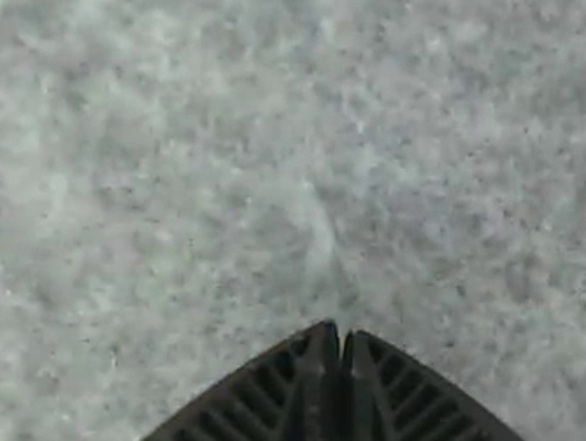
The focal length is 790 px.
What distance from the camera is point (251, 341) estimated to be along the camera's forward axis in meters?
0.128

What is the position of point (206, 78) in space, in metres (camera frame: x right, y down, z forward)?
(-0.013, -0.022, 0.124)

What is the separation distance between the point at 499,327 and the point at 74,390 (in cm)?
6.8

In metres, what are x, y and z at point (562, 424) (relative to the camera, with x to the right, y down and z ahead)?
(0.045, 0.034, 0.131)

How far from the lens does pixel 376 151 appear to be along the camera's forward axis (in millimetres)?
125

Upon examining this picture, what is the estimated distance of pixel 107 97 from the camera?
4.87 inches

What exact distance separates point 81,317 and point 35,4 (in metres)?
0.047

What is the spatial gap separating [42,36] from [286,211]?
0.145 ft

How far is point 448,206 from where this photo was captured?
0.127 m

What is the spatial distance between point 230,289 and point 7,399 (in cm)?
3.8

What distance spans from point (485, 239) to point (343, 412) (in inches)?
1.41

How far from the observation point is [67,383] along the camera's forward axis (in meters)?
0.128

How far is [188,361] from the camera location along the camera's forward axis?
0.128 meters

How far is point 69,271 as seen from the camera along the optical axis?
127 mm

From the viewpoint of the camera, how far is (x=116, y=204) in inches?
4.94

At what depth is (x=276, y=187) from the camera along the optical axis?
0.412 ft

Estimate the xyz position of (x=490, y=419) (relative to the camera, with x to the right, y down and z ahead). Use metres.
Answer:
(0.025, 0.025, 0.101)
